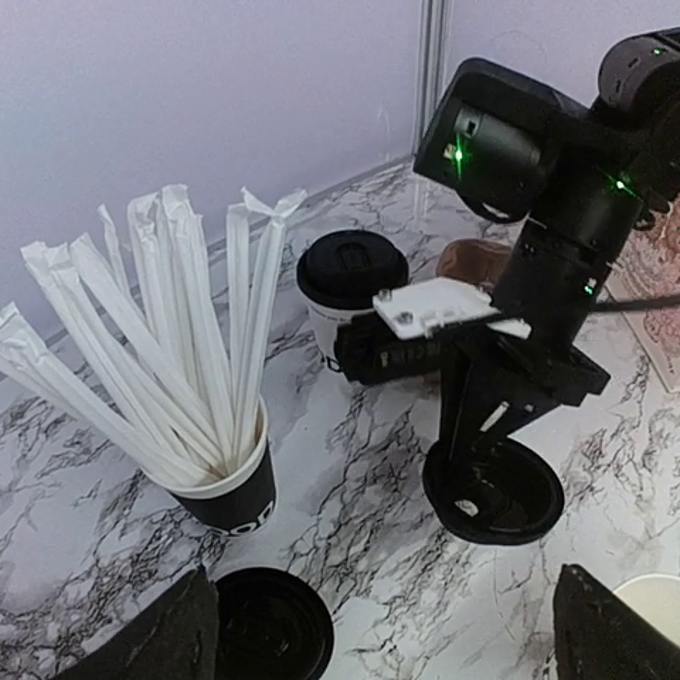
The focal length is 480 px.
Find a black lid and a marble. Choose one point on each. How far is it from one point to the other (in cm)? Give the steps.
Black lid: pixel (350, 265), depth ~ 36.2 cm
Marble: pixel (48, 541), depth ~ 31.0 cm
Offset across the image ~ 33.8 cm
Depth offset = 36.2 - 31.0 = 5.2 cm
Total distance = sqrt(offset across the image**2 + depth offset**2) = sqrt(33.8**2 + 5.2**2) = 34.2 cm
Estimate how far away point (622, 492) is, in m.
0.36
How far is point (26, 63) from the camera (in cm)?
31.6
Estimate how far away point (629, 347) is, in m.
0.48
